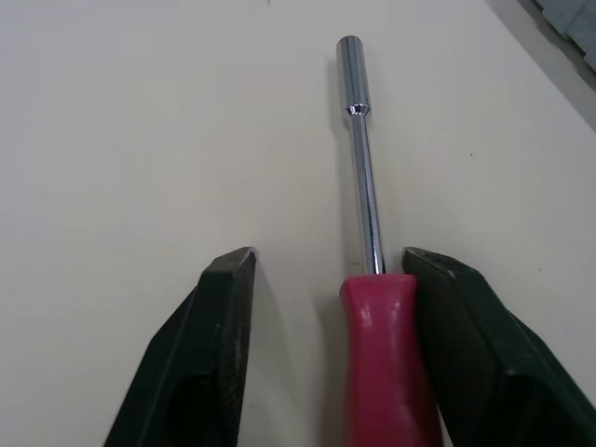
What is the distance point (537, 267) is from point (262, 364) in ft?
0.251

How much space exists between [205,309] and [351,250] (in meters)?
0.045

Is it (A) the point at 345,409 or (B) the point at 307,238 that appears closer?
(A) the point at 345,409

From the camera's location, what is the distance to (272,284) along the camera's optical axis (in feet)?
0.319

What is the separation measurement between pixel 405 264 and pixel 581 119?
3.24 inches

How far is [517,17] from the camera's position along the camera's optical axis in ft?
0.466

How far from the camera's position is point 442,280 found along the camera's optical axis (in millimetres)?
77

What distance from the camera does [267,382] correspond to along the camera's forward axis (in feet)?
0.285

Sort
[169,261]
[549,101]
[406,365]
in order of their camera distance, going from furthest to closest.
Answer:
[549,101] → [169,261] → [406,365]

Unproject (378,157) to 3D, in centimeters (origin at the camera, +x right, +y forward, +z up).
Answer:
(2.4, 11.2, 2.0)

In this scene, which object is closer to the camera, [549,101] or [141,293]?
[141,293]

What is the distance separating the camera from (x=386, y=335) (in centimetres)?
8.2

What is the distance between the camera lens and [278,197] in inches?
4.26

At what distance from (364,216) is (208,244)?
0.044 meters

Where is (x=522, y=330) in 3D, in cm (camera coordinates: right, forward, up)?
(3.8, 6.3, -1.9)

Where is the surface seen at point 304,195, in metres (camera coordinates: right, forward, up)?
(0.001, 0.108, 0.008)

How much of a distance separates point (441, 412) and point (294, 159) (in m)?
0.076

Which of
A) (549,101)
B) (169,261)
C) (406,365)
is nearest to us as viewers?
(406,365)

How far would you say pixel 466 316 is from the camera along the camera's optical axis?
0.066 metres

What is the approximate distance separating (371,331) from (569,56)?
129 mm

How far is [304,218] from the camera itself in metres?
0.105

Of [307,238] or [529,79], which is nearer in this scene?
[307,238]

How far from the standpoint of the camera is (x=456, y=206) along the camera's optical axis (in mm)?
105
